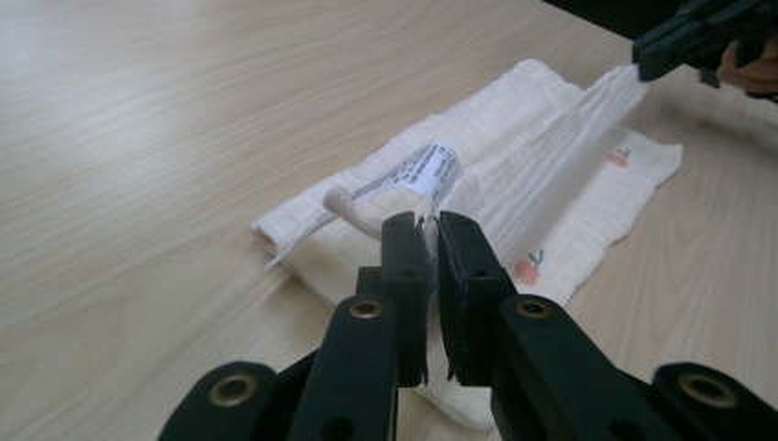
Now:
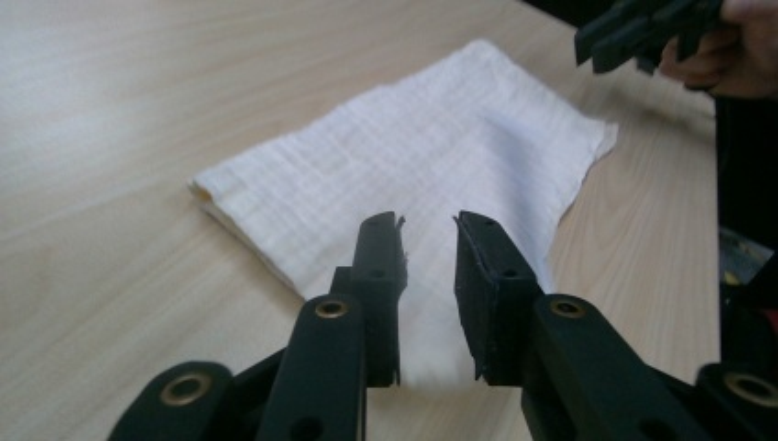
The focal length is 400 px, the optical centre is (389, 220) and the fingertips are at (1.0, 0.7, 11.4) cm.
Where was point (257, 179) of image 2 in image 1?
[316, 220]
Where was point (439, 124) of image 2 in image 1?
[494, 152]
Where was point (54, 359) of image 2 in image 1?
[131, 416]
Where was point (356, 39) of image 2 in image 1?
[406, 64]
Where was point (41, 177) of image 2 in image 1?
[115, 224]
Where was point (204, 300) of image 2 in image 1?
[266, 355]
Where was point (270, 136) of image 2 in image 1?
[327, 174]
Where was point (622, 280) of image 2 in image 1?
[702, 326]
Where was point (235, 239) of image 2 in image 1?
[298, 284]
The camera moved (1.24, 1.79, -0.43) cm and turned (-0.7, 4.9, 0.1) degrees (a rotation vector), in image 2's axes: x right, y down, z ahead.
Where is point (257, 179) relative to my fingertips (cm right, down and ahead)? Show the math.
In image 1: (316, 220)
Lens distortion: small
With the camera's turn undone = (316, 220) rotated by (0.7, -4.9, -0.1) degrees = (280, 215)
Disparity in y = 215 - 179 = 36 px
Pixels from centre = 215 - 220 = -5 px
Depth = (focal length * move down - pixels from centre * move ahead) / disparity = (400 * 1.79 - (-5) * (-0.43)) / 36 = (716 - 2.15) / 36 = 713.85 / 36 = 19.8 cm
Right of the camera = (x - centre x) * depth / focal length = (257 - 389) * 19.8 / 400 = -6.5 cm
Down from the camera = (y - centre y) * depth / focal length = (179 - 220) * 19.8 / 400 = -2.0 cm
Offset = (right, down, depth) - fingertips = (-6.5, -2.0, 19.8) - (1.0, 0.7, 11.4) = (-7.5, -2.7, 8.4) cm
Would the fingertips close on that exact spot? no
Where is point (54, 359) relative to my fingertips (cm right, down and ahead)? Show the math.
In image 1: (131, 416)
Lens distortion: small
With the camera's turn undone = (131, 416) rotated by (0.7, -4.9, -0.1) degrees = (82, 422)
Disparity in y = 422 - 359 = 63 px
Pixels from centre = 422 - 220 = 202 px
Depth = (focal length * move down - pixels from centre * move ahead) / disparity = (400 * 1.79 - 202 * (-0.43)) / 63 = (716 - (-86.86)) / 63 = 802.86 / 63 = 12.7 cm
Right of the camera: about -10.8 cm
Down from the camera: about 4.4 cm
Offset = (right, down, depth) - fingertips = (-10.8, 4.4, 12.7) - (1.0, 0.7, 11.4) = (-11.8, 3.7, 1.3) cm
Would the fingertips close on that exact spot? no
